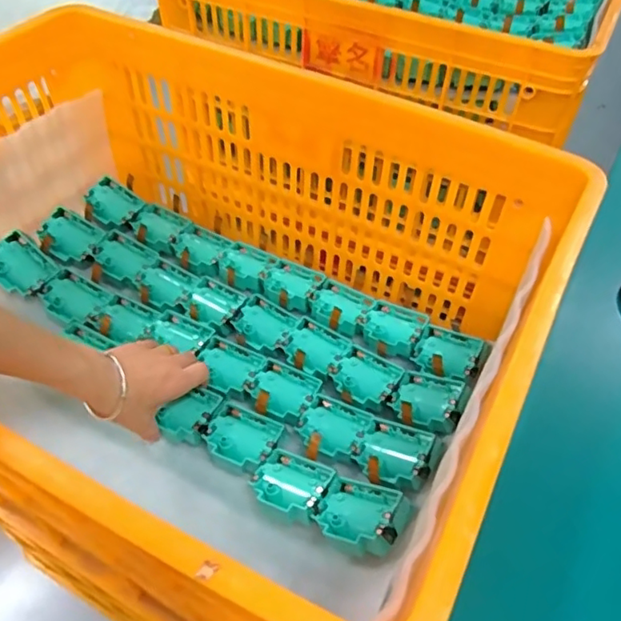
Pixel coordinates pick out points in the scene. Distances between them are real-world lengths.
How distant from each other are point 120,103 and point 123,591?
0.60m

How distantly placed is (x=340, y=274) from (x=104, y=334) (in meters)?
0.31

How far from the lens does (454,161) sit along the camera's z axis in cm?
57.8

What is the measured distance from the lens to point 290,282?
0.76 m

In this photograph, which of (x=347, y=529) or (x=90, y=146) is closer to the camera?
(x=347, y=529)

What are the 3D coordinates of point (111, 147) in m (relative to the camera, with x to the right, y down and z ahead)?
(-0.280, -0.229, 0.810)

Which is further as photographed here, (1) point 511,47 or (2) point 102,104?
(2) point 102,104

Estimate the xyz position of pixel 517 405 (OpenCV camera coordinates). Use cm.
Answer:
(13.0, 5.9, 35.7)

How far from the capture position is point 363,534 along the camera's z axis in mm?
515

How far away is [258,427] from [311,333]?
0.15m

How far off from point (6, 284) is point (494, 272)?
58.9cm

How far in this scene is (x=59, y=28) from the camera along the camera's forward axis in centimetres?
67.1

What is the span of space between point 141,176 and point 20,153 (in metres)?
0.18

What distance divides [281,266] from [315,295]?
0.08 meters

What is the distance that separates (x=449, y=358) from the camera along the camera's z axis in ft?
2.26

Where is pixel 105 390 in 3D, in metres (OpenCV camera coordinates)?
(-0.184, 0.071, 0.513)

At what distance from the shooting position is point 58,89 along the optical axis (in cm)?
71.3

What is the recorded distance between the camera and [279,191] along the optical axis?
0.74 meters

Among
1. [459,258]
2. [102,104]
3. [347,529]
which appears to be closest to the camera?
[347,529]

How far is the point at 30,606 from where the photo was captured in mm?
1009

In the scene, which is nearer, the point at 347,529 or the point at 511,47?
the point at 347,529

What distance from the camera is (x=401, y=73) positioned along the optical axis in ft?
2.58

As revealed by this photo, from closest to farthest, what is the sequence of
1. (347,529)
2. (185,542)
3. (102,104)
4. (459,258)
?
(185,542) → (347,529) → (459,258) → (102,104)
